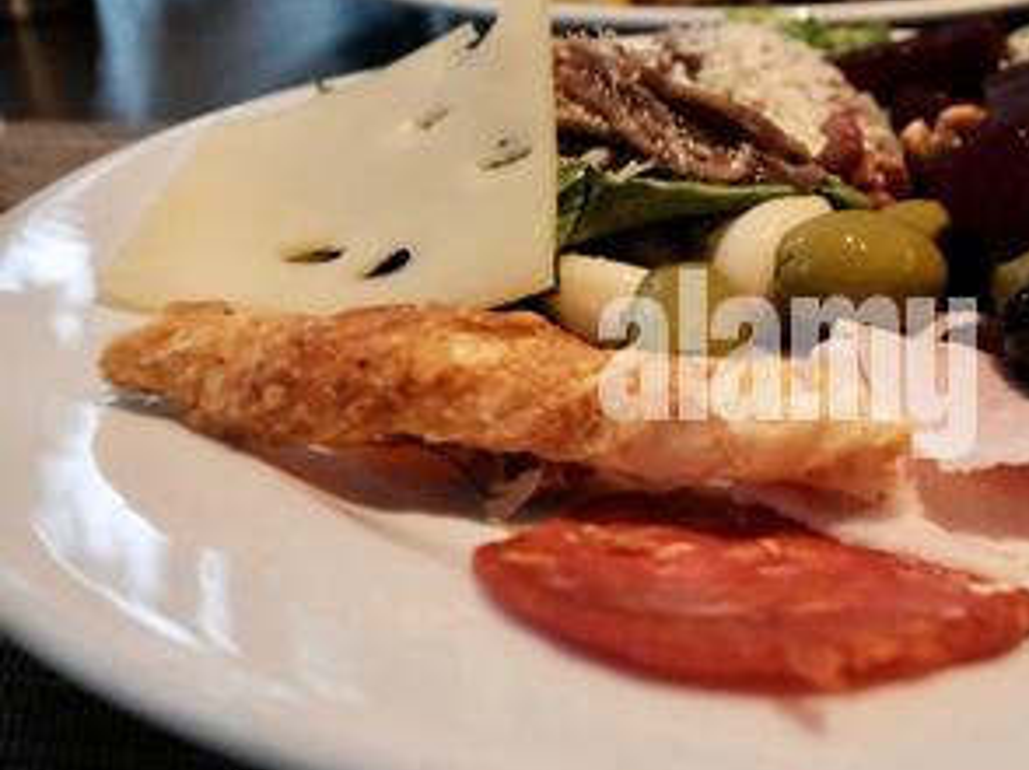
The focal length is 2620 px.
How far is the point at (862, 708) from where the picture was taken?
1) 56.3 cm
2) 31.0 cm
3) 186.1 cm
4) 102.4 cm
=> 2
Measured from the camera, is the shredded meat at (673, 117) farther than the golden fried cheese stick at (463, 397)?
1) Yes
2) No
=> 1
Is the cheese slice with holes at (372, 187) in front of the ham slice at (1002, 474), as seen from the camera?
1) No
2) Yes
=> 1
I'd like to know the distance between the ham slice at (1002, 474) and the shredded meat at (673, 117).
1) 21.2 cm
2) 13.2 cm
=> 2
Depth estimate for the salami slice at (743, 596), please.
1) 20.0 cm
2) 53.8 cm
3) 88.1 cm
4) 32.8 cm
=> 4
Camera-to-point at (253, 547) range?
1) 15.2 cm
2) 51.5 cm
3) 34.3 cm
4) 22.8 cm
=> 3
Give me the depth of the point at (400, 586).
1) 55.1 cm
2) 33.6 cm
3) 20.5 cm
4) 12.5 cm
=> 2
